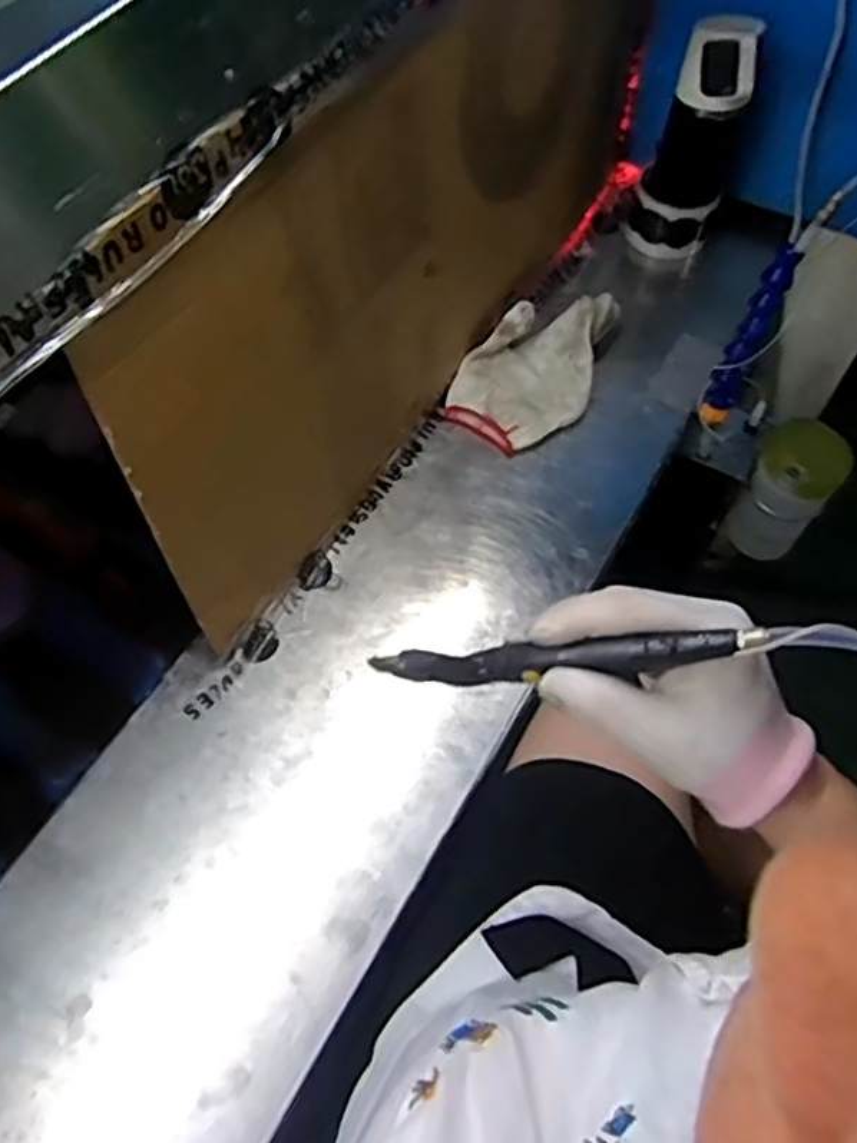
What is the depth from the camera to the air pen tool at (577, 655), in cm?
34.9
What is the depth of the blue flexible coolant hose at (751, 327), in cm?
71.5
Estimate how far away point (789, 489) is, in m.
0.795
